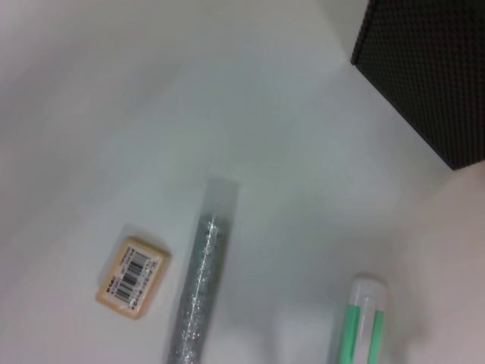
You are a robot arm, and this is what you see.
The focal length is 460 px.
(1) What is the real-world size of the eraser at its longest?
A. 1.3 centimetres B. 0.8 centimetres C. 3.4 centimetres D. 2.1 centimetres
Solution: C.
(2) I want to know how far the eraser is from the camera.
A. 10.1 centimetres B. 21.3 centimetres C. 44.8 centimetres
Solution: B.
(3) Can I get the width of the eraser?
A. 2.4 centimetres B. 3.7 centimetres
Solution: A.
(4) Is the grey stick or the pen holder the nearer one?
A. the pen holder B. the grey stick
Solution: A.
